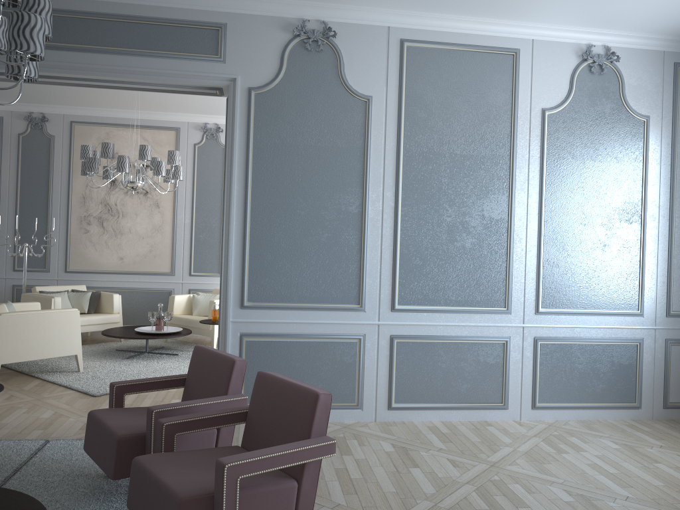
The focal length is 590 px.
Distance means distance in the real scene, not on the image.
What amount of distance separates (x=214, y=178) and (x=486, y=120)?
421 cm

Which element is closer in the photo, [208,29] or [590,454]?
[590,454]

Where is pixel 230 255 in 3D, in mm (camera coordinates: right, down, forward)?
(-713, 69, 3820)

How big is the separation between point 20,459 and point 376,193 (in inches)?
101

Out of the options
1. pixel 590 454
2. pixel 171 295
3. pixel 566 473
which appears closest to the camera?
pixel 566 473

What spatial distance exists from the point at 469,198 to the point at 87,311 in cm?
463

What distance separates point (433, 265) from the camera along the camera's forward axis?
401 centimetres

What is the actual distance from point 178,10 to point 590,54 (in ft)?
9.27

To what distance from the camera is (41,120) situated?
23.2ft

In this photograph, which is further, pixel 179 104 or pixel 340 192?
pixel 179 104

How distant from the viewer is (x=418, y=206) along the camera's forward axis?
3995 millimetres

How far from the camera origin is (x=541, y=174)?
4.11 metres

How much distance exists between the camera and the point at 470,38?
405 cm

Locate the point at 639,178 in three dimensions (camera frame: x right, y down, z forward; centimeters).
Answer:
(215, -48, 422)

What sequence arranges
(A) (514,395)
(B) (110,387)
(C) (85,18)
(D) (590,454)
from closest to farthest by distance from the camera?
(B) (110,387) < (D) (590,454) < (C) (85,18) < (A) (514,395)

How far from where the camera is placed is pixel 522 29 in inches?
161

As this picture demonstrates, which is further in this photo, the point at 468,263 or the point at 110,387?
the point at 468,263

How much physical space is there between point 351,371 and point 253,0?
2502 millimetres

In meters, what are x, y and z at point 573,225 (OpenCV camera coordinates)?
(1.65, -0.14, 4.15)

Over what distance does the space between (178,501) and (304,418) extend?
0.52m

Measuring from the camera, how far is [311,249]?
3.89 meters

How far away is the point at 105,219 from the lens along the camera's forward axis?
23.6ft

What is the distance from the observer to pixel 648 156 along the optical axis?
4.23m
